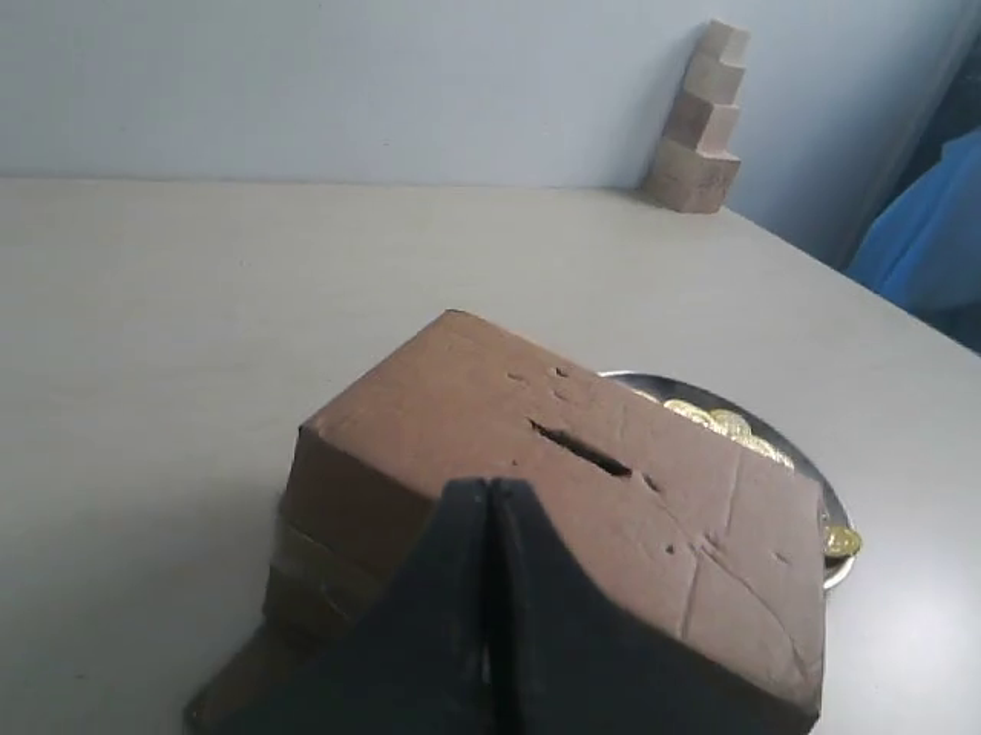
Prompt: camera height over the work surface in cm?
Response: 27.5 centimeters

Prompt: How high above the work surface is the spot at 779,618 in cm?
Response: 10.5 centimeters

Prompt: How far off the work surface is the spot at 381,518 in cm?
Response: 8.9 centimeters

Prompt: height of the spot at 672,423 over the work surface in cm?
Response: 10.5 centimeters

